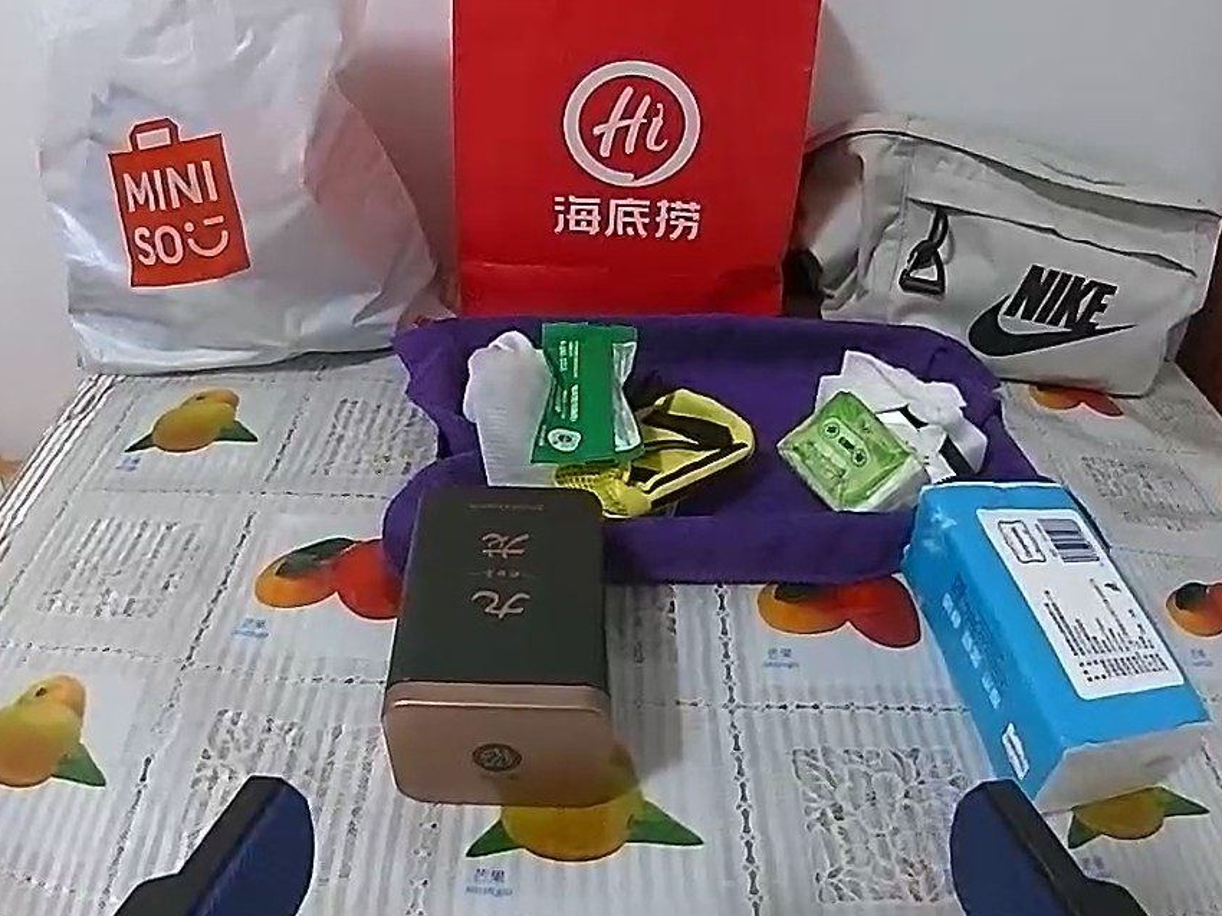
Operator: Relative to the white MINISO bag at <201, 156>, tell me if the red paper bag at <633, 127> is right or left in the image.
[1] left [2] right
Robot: [2] right
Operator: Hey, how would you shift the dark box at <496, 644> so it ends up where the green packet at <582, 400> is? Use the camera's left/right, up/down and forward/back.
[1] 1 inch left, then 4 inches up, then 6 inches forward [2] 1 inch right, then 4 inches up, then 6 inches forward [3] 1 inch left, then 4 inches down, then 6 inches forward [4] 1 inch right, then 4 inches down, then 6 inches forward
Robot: [2] 1 inch right, then 4 inches up, then 6 inches forward
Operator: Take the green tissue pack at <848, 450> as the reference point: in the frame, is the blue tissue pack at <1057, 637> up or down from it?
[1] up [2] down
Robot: [2] down
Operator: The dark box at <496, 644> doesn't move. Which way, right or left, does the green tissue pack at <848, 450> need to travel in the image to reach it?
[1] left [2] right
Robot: [1] left
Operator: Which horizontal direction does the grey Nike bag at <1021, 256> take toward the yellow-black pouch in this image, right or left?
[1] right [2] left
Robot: [2] left
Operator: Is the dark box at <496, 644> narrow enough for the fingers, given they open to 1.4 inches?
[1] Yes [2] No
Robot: [2] No
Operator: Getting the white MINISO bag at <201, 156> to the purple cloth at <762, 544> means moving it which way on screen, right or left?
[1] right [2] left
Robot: [1] right
